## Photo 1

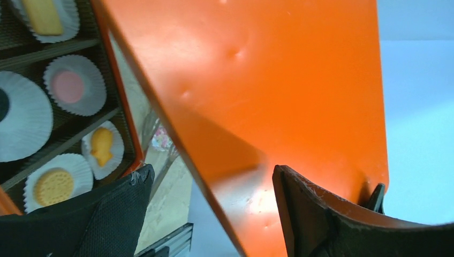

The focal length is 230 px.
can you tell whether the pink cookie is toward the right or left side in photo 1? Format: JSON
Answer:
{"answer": "left"}
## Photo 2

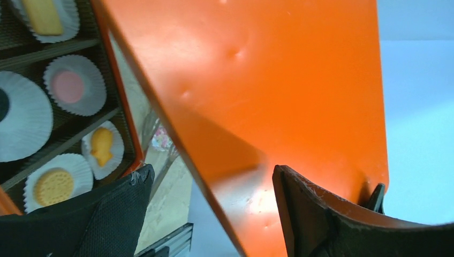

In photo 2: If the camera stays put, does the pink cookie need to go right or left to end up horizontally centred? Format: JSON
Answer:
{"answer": "right"}
